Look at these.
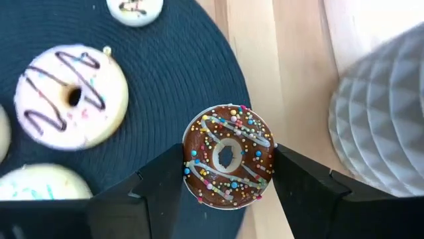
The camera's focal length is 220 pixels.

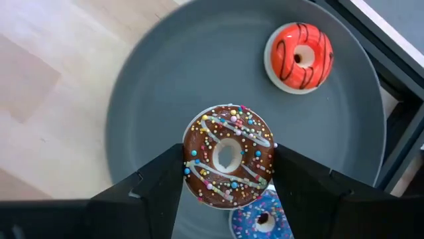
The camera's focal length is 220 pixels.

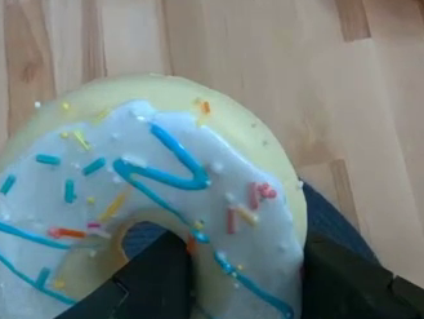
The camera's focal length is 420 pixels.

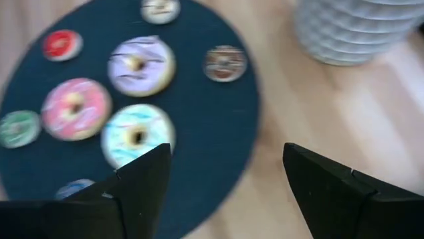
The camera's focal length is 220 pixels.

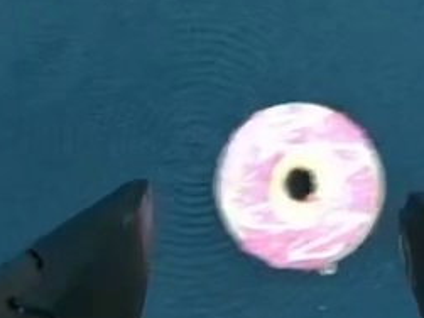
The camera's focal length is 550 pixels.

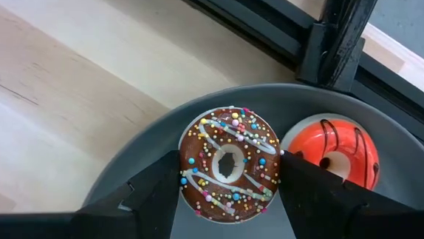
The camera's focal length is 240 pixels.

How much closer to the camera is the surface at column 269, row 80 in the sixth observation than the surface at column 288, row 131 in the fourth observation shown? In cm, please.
13.6 centimeters.
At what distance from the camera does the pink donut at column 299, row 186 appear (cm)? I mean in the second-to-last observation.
27.6 centimeters.
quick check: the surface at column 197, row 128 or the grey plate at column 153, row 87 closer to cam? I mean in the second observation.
The surface at column 197, row 128.
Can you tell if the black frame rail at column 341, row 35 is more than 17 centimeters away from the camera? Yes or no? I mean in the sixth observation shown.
No.
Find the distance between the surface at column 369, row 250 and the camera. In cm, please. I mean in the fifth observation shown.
29.8 centimeters.
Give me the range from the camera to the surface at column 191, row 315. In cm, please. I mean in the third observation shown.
9.6 centimeters.
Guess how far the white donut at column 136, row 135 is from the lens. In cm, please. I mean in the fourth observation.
26.3 centimeters.
